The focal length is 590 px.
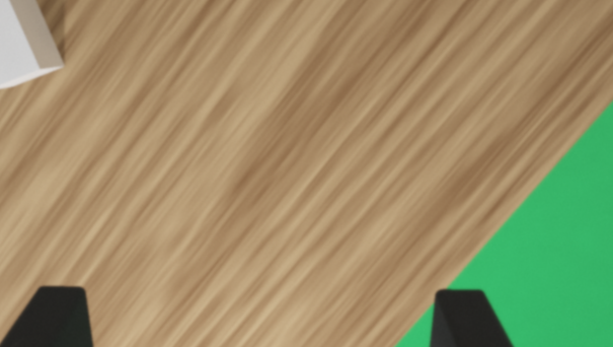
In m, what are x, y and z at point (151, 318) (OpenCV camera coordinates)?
(-0.104, 0.097, 0.393)

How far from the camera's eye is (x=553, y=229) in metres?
1.15

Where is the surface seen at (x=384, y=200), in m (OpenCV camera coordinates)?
(0.050, 0.017, 0.387)

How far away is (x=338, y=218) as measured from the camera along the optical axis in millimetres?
388

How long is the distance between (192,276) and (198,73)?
133 mm

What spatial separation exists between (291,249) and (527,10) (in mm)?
209

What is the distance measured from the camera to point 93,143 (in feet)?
1.20

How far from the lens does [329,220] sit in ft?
1.27

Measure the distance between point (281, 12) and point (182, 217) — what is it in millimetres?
144

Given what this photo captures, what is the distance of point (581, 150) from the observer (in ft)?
3.66

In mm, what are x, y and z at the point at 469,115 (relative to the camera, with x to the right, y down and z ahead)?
(103, -37, 379)

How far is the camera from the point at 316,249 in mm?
391

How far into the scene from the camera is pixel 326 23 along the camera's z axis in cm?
36.0

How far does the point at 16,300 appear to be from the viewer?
0.38 m

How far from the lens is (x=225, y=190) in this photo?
0.38 metres
